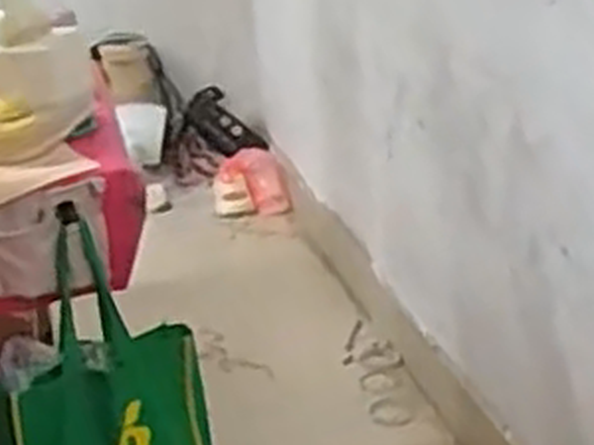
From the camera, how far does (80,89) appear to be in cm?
153.6

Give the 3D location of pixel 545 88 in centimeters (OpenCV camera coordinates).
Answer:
(35.6, -19.3, 170.2)

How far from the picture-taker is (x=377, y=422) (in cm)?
227.2

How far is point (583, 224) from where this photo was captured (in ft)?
5.615

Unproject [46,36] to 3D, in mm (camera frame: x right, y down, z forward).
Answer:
(-328, -244, 1492)

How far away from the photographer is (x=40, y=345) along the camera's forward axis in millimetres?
1410

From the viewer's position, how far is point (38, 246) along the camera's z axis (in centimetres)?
136.8

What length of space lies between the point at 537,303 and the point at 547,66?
0.398 metres

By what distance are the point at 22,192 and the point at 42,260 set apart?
8.6 centimetres

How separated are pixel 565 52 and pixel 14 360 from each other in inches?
33.83

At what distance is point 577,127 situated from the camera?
165.4 centimetres

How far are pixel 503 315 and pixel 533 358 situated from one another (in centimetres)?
10.9

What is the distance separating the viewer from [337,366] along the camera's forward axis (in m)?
2.512

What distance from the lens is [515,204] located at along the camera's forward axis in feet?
6.152

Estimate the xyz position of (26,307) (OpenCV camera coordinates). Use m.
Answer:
(-0.340, 0.107, 1.419)

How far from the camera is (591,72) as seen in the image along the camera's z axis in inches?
62.71

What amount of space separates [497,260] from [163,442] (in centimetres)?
75.8
